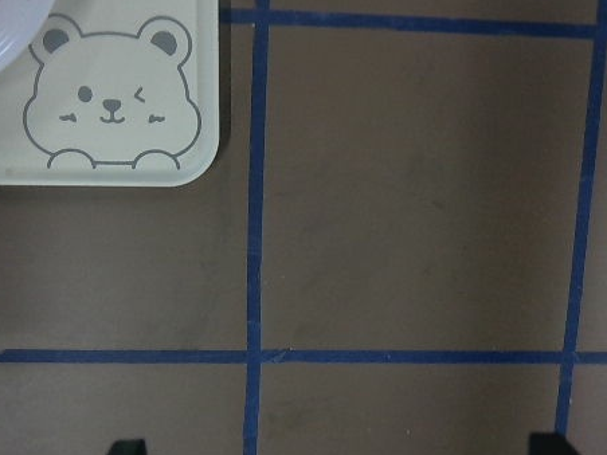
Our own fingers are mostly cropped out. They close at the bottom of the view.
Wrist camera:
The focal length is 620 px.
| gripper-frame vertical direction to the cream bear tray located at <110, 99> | up |
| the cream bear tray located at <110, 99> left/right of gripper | left |
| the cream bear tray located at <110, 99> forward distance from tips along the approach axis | 0.270 meters |
